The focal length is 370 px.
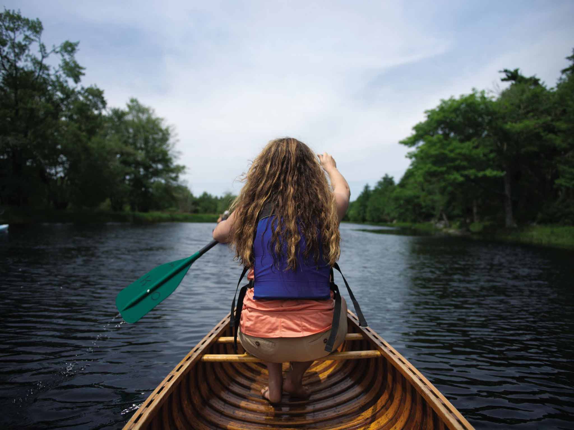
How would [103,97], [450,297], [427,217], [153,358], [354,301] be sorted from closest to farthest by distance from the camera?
[354,301] < [153,358] < [450,297] < [103,97] < [427,217]

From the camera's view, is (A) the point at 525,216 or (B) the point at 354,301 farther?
(A) the point at 525,216

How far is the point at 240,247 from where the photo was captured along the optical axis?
8.04 feet

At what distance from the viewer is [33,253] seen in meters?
14.0

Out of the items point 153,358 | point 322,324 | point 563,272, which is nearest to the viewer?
point 322,324

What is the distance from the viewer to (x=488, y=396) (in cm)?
413

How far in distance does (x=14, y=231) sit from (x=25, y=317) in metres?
19.6

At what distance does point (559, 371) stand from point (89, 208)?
43794mm

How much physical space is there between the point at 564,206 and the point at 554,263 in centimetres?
1642

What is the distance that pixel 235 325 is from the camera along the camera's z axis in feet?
8.77

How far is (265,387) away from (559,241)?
28291mm

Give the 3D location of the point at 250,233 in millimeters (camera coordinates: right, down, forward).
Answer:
(-233, 119, 2361)

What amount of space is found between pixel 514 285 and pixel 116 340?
36.4 feet

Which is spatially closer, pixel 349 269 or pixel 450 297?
pixel 450 297

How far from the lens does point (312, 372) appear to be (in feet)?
12.4

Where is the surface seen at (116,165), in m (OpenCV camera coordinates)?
(-18.44, -5.38, 39.84)

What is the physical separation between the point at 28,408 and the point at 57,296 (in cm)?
523

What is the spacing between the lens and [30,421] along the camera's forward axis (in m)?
3.36

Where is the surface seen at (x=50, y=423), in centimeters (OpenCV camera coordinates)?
(-214, 189, 334)

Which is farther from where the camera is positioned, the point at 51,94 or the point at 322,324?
the point at 51,94

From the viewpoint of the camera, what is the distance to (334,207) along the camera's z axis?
2.40m

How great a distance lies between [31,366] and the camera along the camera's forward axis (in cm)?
454

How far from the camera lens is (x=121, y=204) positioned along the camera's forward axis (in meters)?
49.9
